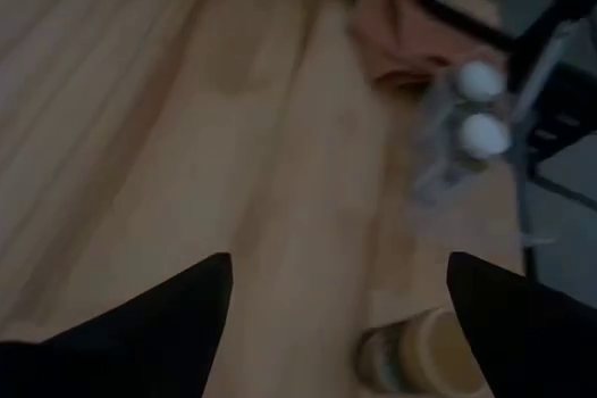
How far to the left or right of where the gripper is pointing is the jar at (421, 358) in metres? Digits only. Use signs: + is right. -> 0.060
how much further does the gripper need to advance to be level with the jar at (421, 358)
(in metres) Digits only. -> 0.089
